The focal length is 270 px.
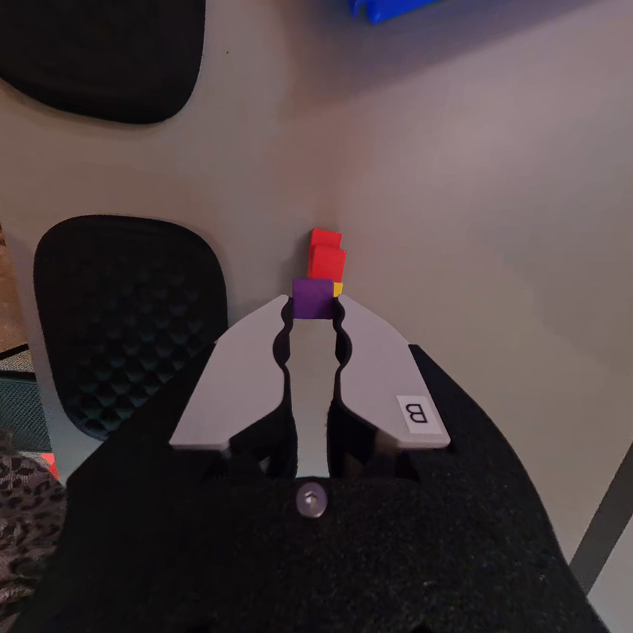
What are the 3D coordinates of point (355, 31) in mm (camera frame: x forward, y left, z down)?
(164, -24, -176)

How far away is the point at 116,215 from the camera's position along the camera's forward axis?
0.611 feet

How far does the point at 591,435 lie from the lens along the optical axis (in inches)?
10.53

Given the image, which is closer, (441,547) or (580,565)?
(441,547)

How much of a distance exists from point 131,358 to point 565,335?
35.7 cm

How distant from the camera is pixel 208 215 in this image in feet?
0.623

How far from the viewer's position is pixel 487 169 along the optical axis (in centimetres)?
19.1

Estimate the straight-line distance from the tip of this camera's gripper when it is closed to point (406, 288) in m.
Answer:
0.102

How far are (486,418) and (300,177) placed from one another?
17.9 cm

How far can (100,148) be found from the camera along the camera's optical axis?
174mm

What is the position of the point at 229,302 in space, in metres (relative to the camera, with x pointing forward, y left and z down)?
(0.209, 0.069, -0.011)

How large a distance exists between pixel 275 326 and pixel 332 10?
19.8cm

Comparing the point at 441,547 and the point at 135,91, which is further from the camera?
the point at 135,91

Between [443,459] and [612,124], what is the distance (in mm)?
274

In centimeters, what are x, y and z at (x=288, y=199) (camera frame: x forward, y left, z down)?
(19.0, 2.0, -8.4)

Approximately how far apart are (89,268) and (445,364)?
11.10 inches

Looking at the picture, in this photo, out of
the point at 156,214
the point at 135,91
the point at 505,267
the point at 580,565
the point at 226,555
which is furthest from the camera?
the point at 580,565

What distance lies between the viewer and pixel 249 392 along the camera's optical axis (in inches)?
3.00

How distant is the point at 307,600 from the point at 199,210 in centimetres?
20.7

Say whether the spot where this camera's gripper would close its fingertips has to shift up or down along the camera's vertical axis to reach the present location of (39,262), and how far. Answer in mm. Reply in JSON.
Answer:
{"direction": "up", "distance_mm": 27}

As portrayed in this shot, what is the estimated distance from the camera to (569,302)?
22.4 cm

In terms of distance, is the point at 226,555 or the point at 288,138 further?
the point at 288,138

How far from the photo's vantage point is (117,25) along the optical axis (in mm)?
144

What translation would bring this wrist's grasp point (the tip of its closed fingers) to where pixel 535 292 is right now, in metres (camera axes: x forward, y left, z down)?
(0.076, -0.184, -0.011)

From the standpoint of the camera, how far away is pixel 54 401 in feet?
0.733

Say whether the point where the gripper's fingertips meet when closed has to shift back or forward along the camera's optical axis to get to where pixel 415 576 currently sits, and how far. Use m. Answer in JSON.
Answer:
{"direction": "back", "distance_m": 0.103}

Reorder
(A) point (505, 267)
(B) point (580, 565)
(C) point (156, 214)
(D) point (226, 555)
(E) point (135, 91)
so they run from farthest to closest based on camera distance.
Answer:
(B) point (580, 565)
(A) point (505, 267)
(C) point (156, 214)
(E) point (135, 91)
(D) point (226, 555)
